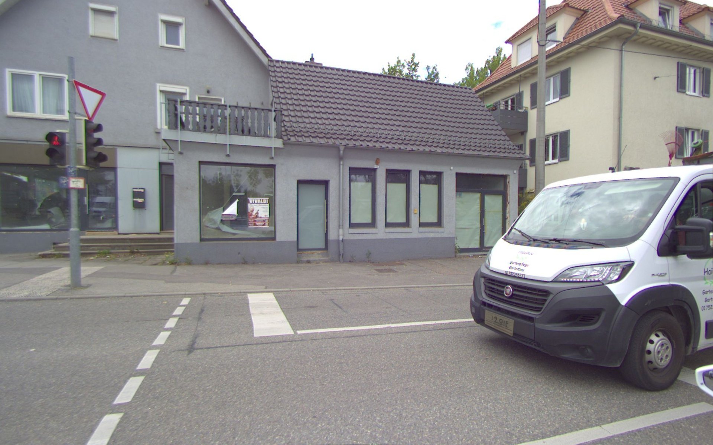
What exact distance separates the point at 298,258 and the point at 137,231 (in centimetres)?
591

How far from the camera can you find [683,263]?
356cm

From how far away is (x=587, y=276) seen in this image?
3.36m

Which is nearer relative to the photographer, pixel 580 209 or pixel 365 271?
pixel 580 209

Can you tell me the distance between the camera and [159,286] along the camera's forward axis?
695 cm

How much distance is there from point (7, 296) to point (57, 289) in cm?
62

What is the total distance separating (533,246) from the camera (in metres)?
3.99

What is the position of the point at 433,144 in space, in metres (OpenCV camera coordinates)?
(2.52, -2.64, 12.47)

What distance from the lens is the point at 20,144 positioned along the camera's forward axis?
1200 cm

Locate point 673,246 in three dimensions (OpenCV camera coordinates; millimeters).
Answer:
(2956, 190, 3445)

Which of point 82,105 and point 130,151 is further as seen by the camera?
point 130,151

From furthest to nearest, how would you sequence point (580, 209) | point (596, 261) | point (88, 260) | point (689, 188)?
point (88, 260), point (580, 209), point (689, 188), point (596, 261)

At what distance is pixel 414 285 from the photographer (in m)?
8.29

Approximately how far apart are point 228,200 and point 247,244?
1334mm

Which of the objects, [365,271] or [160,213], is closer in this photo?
[365,271]

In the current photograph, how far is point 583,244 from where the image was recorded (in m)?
3.62

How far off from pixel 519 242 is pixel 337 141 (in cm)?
766

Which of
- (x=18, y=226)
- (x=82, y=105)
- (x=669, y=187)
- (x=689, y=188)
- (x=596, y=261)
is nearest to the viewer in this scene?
(x=596, y=261)

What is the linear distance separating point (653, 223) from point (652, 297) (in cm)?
68

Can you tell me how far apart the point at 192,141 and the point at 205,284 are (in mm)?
4563

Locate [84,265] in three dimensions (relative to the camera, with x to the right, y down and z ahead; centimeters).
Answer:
(-646, 91, 860)

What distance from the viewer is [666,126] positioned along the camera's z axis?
16657mm

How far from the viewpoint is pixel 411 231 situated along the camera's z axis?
12.5 metres
